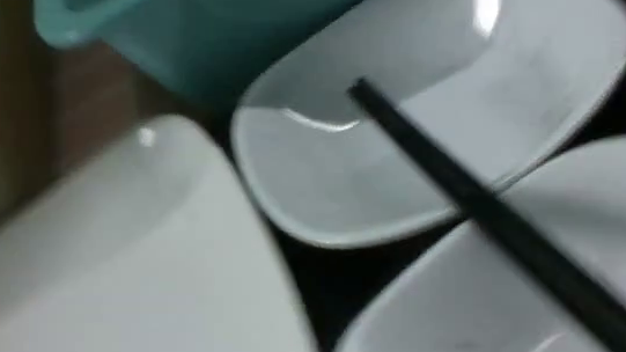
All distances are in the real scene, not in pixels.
> How far is the spot at pixel (x=151, y=226) to the spot at pixel (x=530, y=29)?
0.168m
> what is distance of the spot at pixel (x=530, y=29) to the camera
0.364m
> Who is nearer to the camera, the spot at pixel (x=618, y=283) or the spot at pixel (x=151, y=226)?
the spot at pixel (x=618, y=283)
> I'm trying to figure out how much farther back the spot at pixel (x=277, y=165) is than the spot at pixel (x=509, y=323). Any idea?
0.096m
> Less than 0.6m between the lens and the spot at pixel (x=251, y=5)? (Y/N)
Y
> Find the depth of the spot at pixel (x=567, y=227).
0.299m
> Kindly provide the distance between the spot at pixel (x=509, y=323) and the spot at pixel (x=277, y=165).
0.125m
